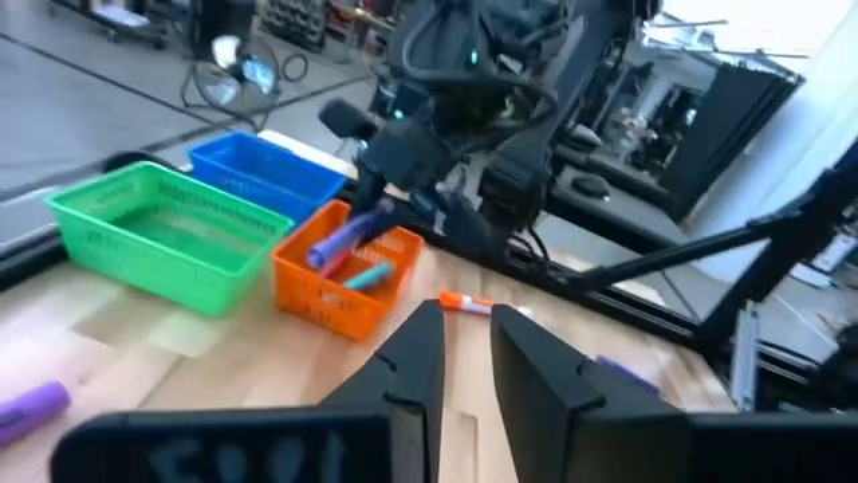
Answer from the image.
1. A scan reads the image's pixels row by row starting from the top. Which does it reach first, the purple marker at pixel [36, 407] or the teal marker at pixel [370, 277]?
The teal marker
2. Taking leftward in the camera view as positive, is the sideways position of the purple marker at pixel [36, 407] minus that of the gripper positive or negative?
Positive
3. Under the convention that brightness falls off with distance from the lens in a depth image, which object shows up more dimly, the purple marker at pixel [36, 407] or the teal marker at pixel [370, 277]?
The teal marker
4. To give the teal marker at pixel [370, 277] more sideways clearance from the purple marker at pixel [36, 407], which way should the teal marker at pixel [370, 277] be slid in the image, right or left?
Right
